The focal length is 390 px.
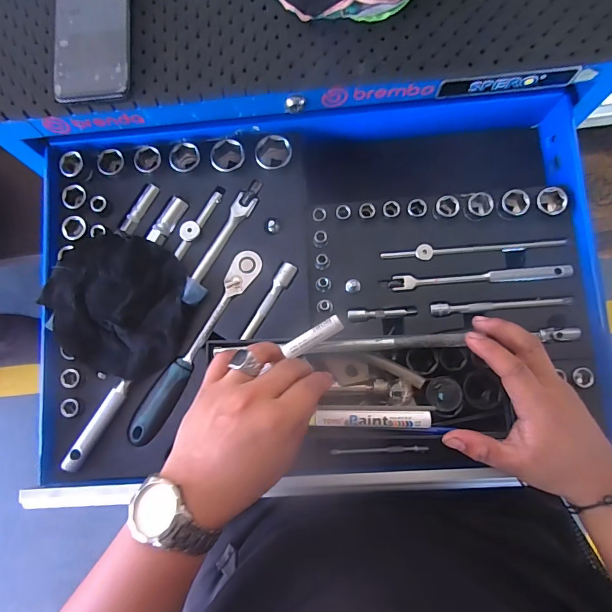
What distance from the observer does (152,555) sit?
0.248m

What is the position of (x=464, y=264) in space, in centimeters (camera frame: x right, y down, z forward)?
(17.0, -4.2, 43.9)

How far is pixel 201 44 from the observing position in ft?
1.311

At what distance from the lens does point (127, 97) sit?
1.280 feet

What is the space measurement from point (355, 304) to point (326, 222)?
0.097 meters

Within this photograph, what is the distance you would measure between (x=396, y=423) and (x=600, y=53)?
0.387m

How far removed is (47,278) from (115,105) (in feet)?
0.641

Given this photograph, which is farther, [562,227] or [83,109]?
[562,227]

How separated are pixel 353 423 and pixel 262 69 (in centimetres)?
34.5

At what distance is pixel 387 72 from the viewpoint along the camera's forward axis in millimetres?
392

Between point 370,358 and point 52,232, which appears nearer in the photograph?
point 370,358

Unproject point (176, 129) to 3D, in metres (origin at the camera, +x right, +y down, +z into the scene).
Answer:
(-0.151, -0.202, 0.466)

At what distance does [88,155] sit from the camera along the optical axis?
1.494 feet

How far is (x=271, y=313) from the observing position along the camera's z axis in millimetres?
432

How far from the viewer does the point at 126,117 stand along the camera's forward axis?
0.413 m

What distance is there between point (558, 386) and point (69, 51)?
1.776 ft

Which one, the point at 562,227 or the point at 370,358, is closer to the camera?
the point at 370,358

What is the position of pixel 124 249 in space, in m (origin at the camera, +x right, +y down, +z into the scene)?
(-0.204, -0.062, 0.437)

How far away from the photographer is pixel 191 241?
446mm

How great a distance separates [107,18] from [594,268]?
54.2 centimetres

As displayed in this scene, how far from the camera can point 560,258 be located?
44.0 cm
